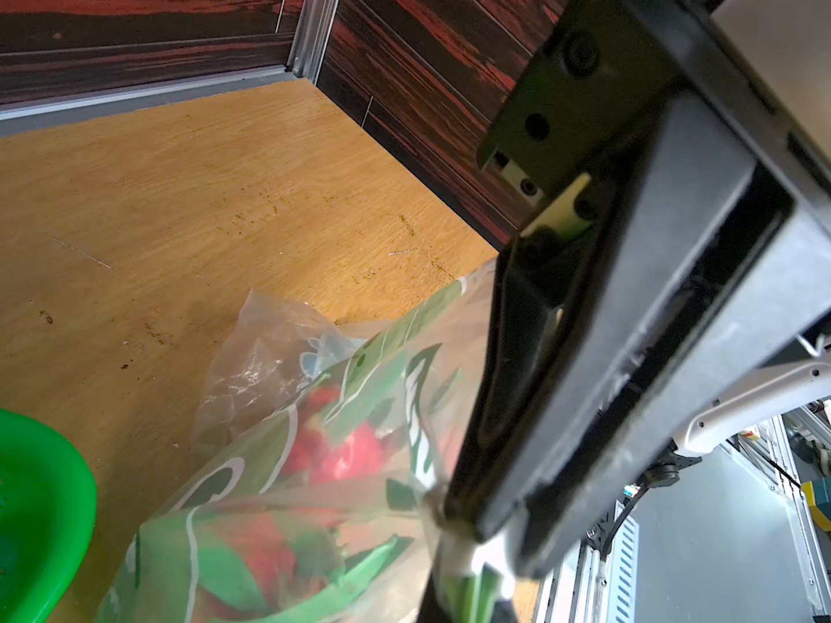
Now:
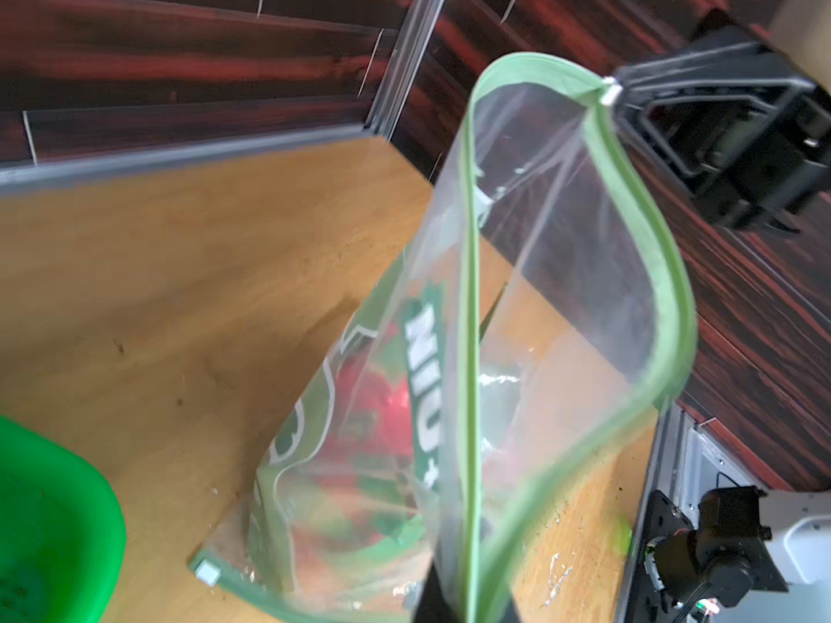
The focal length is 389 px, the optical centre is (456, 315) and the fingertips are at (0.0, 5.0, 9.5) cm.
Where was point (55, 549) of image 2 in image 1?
[25, 510]
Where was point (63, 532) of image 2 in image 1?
[31, 489]
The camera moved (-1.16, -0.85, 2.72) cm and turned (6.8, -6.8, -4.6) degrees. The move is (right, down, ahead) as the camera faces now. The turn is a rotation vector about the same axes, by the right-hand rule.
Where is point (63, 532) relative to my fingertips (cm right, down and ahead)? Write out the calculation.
In image 1: (31, 489)
Lens distortion: small
With the camera's turn undone = (31, 489) rotated by (-6.8, 6.8, 4.6) degrees = (90, 492)
Disparity in y = 492 - 532 = -40 px
Pixels from centre = 492 - 315 = 177 px
Depth = (focal length * move down - pixels from centre * move ahead) / disparity = (389 * (-0.85) - 177 * 2.72) / (-40) = (-330.65 - 481.44) / (-40) = -812.09 / (-40) = 20.3 cm
Right of the camera: about -20.6 cm
Down from the camera: about 10.6 cm
From the fingertips = (right, down, depth) - fingertips = (-20.6, 10.6, 20.3) - (0.0, 5.0, 9.5) = (-20.6, 5.6, 10.8) cm
Between the fingers? no
